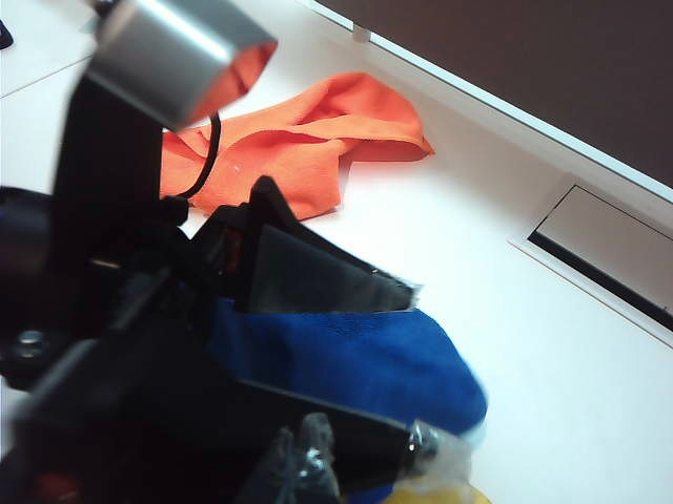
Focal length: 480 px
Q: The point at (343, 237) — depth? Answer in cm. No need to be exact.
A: It's about 43 centimeters away.
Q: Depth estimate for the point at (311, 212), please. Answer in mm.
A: 435 millimeters.
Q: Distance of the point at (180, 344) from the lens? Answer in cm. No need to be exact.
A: About 12 centimeters.
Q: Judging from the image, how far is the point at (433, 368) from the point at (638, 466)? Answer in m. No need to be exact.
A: Around 0.16 meters, point to point.
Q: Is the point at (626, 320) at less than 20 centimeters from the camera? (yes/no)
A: No
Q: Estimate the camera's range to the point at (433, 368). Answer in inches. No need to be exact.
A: About 13 inches.
